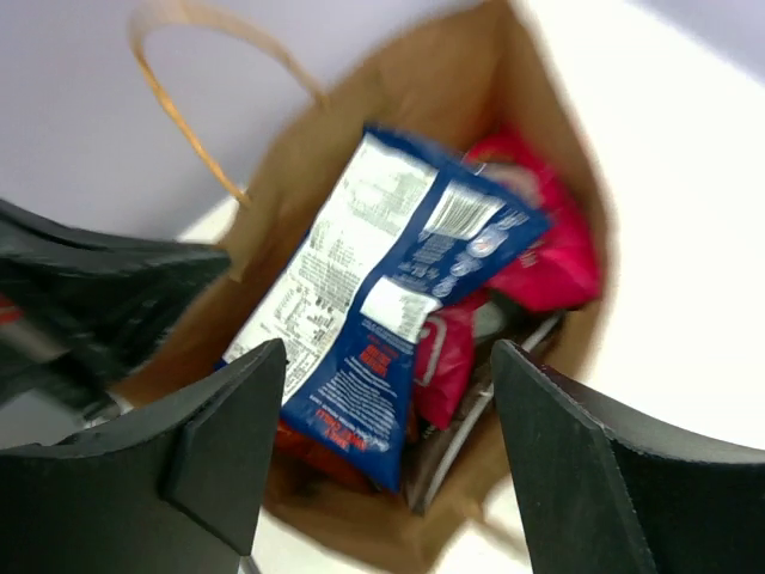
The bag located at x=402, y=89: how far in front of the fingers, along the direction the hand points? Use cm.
21 centimeters.

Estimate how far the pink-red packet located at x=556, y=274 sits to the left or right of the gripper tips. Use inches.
4 inches to the right.

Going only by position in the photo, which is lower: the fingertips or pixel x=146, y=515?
Pixel x=146, y=515.

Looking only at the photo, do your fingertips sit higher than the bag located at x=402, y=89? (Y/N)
N.

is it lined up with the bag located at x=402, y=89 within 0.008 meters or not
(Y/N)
N.

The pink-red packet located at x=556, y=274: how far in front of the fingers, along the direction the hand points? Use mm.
94 millimeters.

